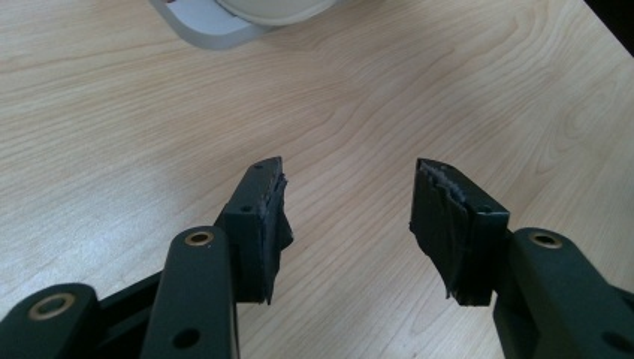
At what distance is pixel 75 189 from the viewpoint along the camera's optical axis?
0.14 meters

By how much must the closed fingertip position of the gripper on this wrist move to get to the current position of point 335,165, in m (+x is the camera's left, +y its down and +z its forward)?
(-0.002, -0.016, 0.084)

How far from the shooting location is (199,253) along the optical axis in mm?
67

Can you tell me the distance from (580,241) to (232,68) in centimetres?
29.7

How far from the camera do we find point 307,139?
0.645 ft

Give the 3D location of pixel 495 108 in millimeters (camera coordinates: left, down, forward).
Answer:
(-157, -63, 283)

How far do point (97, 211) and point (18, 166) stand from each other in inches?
1.43

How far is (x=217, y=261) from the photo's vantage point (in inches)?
2.55

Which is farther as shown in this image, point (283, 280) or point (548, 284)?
point (283, 280)

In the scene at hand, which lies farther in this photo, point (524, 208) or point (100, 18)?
point (524, 208)

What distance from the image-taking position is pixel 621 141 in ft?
1.15

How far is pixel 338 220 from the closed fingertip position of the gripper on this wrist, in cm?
7.3

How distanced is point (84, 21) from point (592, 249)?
1.270 feet

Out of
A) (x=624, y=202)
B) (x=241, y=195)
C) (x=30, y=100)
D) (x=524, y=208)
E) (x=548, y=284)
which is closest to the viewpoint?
(x=548, y=284)

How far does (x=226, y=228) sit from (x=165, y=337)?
0.096 feet

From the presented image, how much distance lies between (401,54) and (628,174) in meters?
0.28

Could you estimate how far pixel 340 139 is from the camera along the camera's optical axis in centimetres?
20.6

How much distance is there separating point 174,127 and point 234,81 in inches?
1.84

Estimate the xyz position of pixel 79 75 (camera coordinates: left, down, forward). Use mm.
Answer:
(118, -52, 160)

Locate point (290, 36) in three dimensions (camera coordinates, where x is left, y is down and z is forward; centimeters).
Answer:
(1.8, -9.8, 22.3)

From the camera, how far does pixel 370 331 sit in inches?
6.61

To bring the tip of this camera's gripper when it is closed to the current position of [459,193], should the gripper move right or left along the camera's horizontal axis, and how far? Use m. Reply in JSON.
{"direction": "right", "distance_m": 0.026}

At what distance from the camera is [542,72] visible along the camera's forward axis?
0.34 meters

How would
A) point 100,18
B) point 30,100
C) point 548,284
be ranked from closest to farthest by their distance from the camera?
point 548,284 < point 30,100 < point 100,18

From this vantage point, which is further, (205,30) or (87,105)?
(205,30)

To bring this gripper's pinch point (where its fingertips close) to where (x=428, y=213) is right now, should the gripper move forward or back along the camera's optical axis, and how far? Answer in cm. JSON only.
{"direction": "back", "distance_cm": 1.9}

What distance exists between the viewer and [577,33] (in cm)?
41.4
